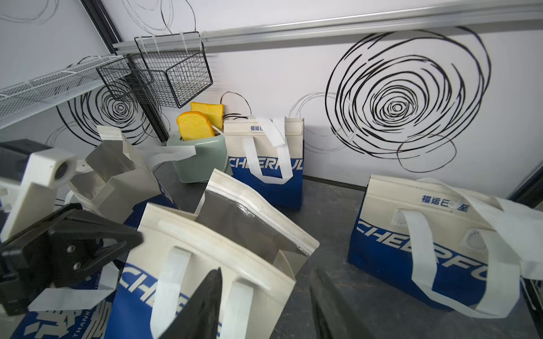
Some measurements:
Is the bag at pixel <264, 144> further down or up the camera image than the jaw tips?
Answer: up
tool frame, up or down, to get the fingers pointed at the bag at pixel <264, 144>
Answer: down
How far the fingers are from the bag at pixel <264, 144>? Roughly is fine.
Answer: 0.37m
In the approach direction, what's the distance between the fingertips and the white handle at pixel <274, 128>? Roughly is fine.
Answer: 0.33m
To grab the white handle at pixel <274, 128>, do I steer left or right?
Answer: right
